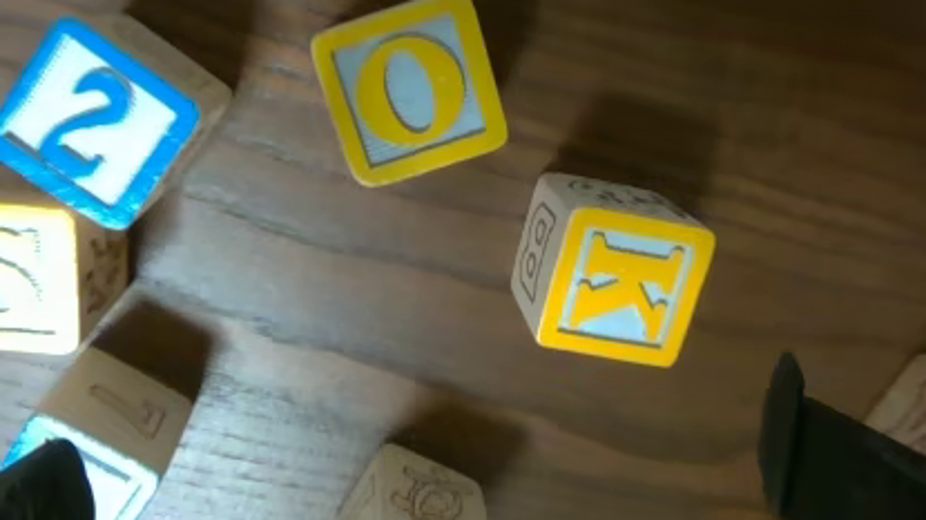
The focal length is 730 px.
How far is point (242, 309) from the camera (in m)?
0.177
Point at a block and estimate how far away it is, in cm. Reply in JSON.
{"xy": [402, 61], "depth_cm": 13.1}
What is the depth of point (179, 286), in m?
0.174
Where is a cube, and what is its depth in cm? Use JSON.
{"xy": [616, 248], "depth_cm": 14.4}
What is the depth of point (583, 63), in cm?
16.4
